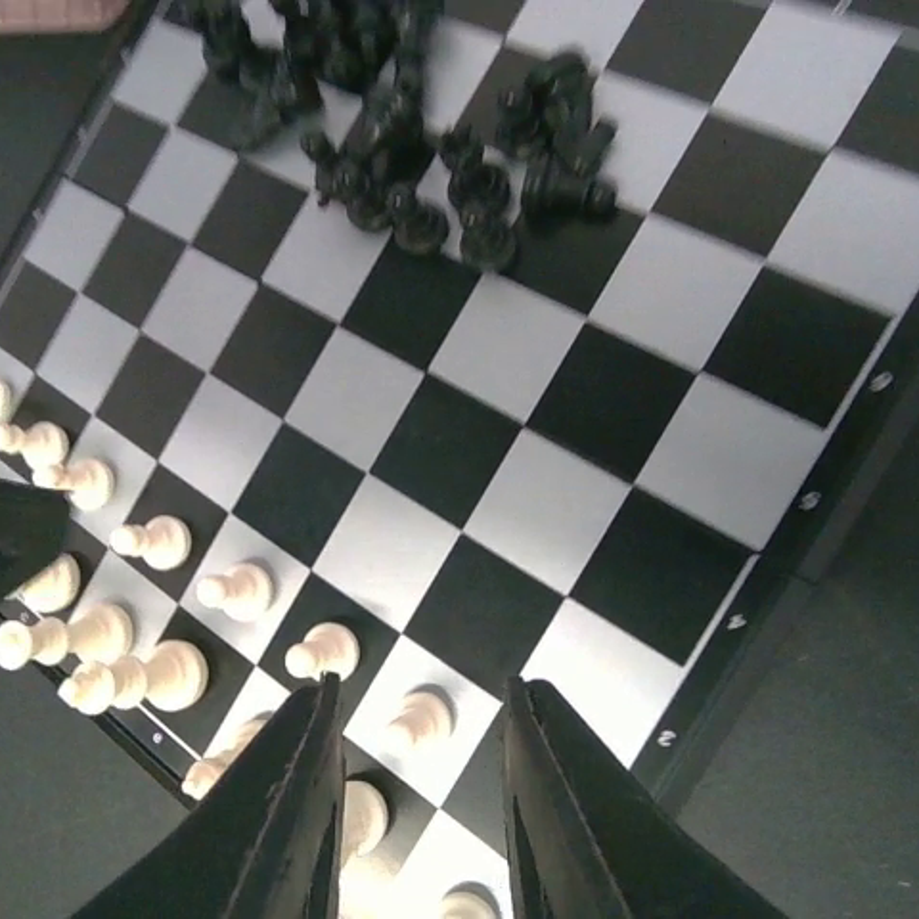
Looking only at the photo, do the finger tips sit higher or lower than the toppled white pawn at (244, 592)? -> Lower.
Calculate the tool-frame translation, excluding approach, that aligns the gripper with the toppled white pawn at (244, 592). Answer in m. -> Left by 0.047 m, then down by 0.051 m.
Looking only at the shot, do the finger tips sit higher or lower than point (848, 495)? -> Lower.
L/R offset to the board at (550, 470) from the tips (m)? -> Right by 0.034 m.
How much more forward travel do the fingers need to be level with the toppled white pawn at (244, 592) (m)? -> 0.098 m.
